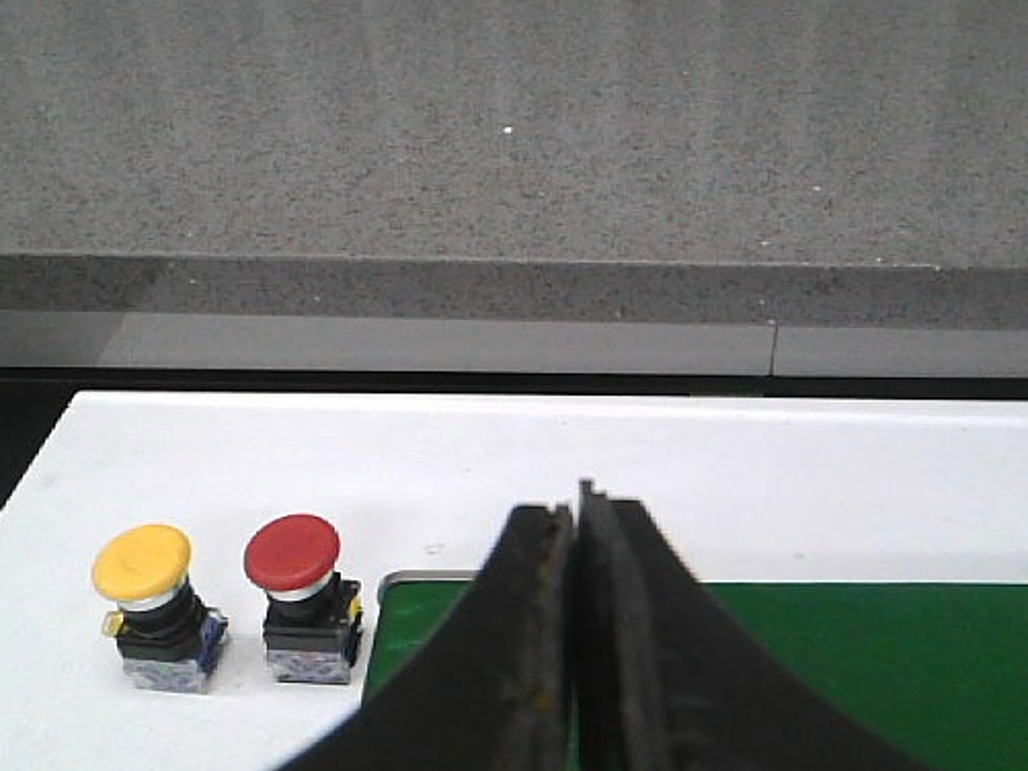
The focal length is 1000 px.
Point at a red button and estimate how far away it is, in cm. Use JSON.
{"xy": [292, 550], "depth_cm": 41.6}
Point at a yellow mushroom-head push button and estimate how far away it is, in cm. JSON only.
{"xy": [169, 636], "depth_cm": 42.8}
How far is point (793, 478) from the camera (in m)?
0.540
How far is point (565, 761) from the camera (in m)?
0.082
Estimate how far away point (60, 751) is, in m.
0.426
